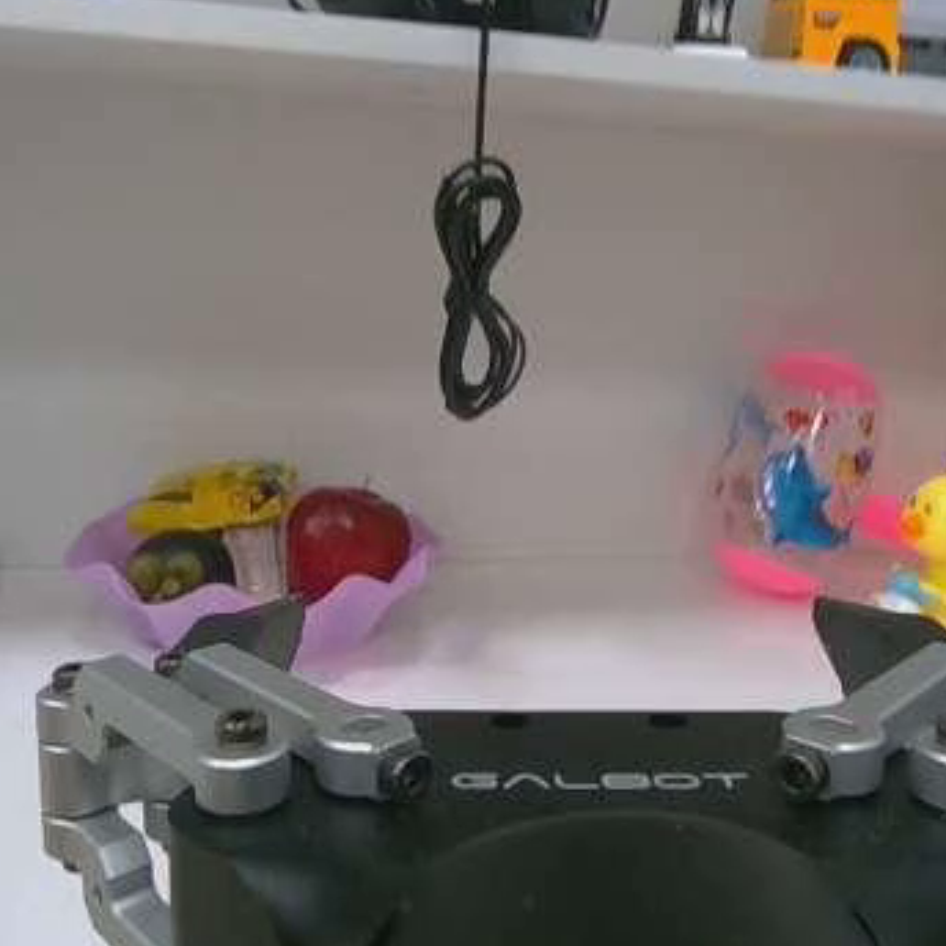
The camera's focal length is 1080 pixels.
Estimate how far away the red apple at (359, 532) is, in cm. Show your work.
Real size ≈ 7.3 cm
Opposite edges: (286, 554), (405, 520)
Size in the image = sqrt((405 - 286)^2 + (554 - 520)^2) = 124 px
Distance = focal length * real size / size in the image = 1080 * 7.3 / 124 = 63.6 cm
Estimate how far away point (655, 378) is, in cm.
81.1
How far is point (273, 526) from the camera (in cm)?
66.4
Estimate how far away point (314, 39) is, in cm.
49.3
